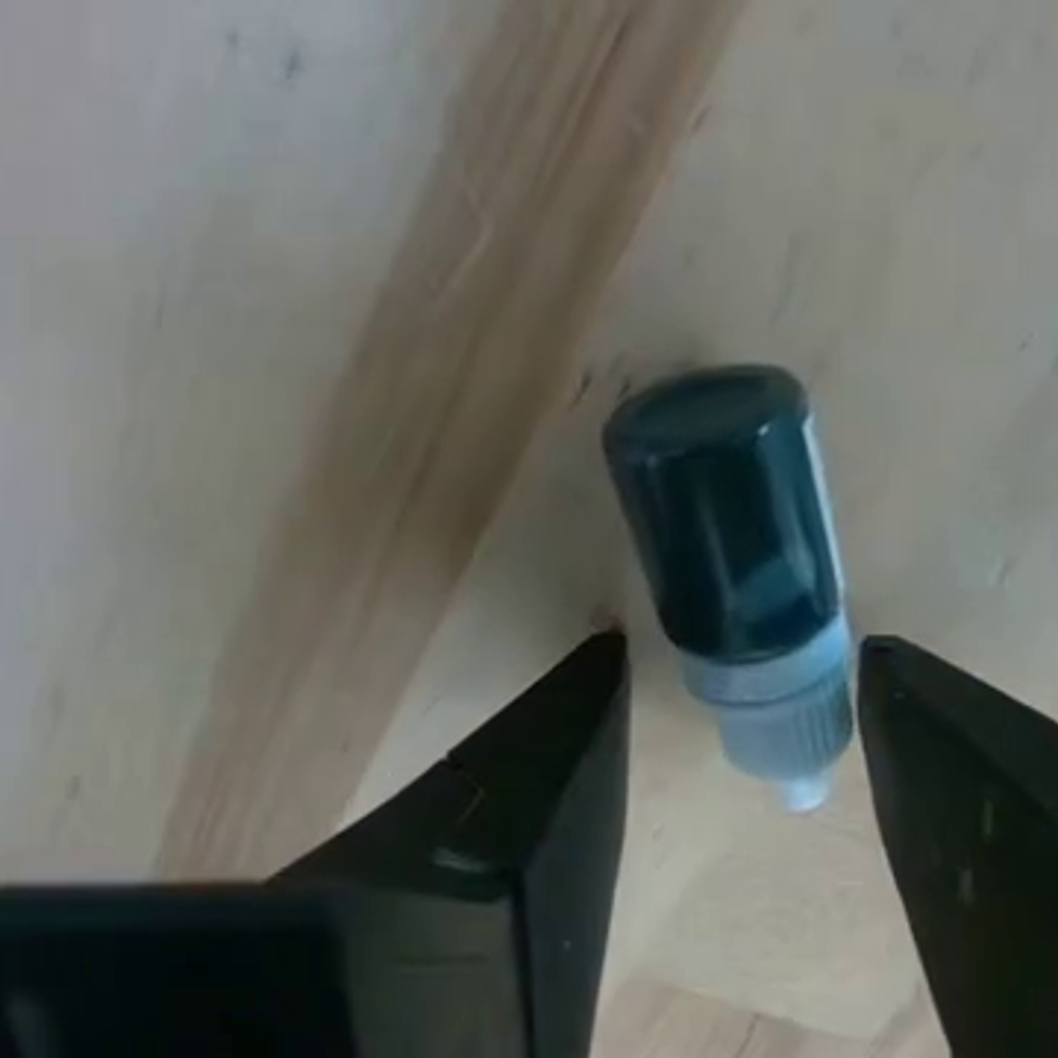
Tell me the width of the tiny white-capped bottle at x=709, y=439 in the real world.
A) 66 mm B) 43 mm C) 19 mm D) 29 mm
C)
Camera distance of the tiny white-capped bottle at x=709, y=439?
A) 89 mm B) 165 mm
A)
